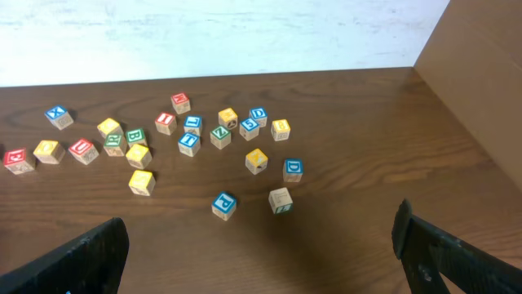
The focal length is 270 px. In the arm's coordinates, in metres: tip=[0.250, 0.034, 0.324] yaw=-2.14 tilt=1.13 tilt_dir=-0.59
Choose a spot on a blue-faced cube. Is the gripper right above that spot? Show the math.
Blue-faced cube: pixel (189, 143)
Spot straight below the gripper: below the picture
Error right in the picture ~ -0.115 m
Error up in the picture ~ 0.284 m
Picture right, in the arm's axes = (cos(yaw), sin(yaw)) = (cos(-2.14), sin(-2.14)) = (-0.539, -0.842)
Picture up, in the arm's axes = (-sin(yaw), cos(yaw)) = (0.842, -0.539)
Move = error right * picture right + error up * picture up = -0.115 * (-0.539, -0.842) + 0.284 * (0.842, -0.539) = (0.301, -0.056) m
Target = tip + move = (0.250, 0.034) + (0.301, -0.056) = (0.551, -0.022) m
Distance to move = sqrt(0.301**2 + (-0.056)**2) = 0.306 m
Lined up (within 0.02 m)? 0.306 >= 0.02, so no
